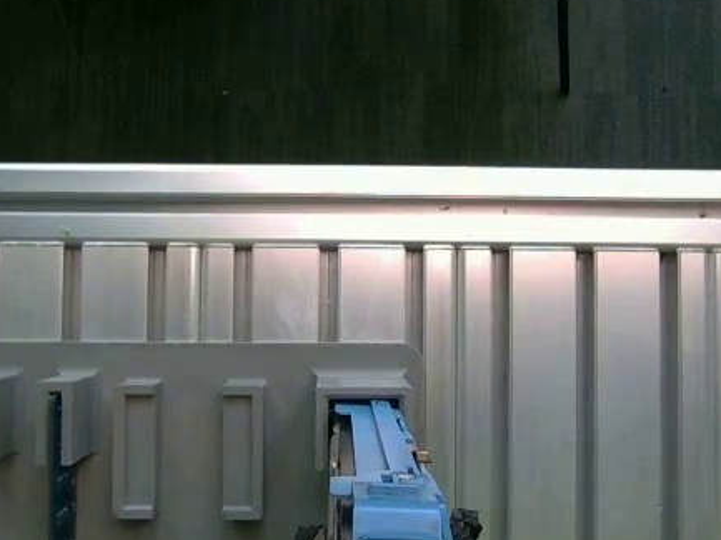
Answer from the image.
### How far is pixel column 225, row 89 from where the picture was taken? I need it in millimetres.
1121 millimetres or so.

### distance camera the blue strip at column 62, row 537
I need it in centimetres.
I'd estimate 27.4 centimetres.

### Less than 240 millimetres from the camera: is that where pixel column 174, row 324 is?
no

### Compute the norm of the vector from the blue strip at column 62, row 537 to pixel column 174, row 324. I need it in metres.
Approximately 0.101 metres.

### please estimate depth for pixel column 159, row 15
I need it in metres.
It's roughly 1.123 metres from the lens.

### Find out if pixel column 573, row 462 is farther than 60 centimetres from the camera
no

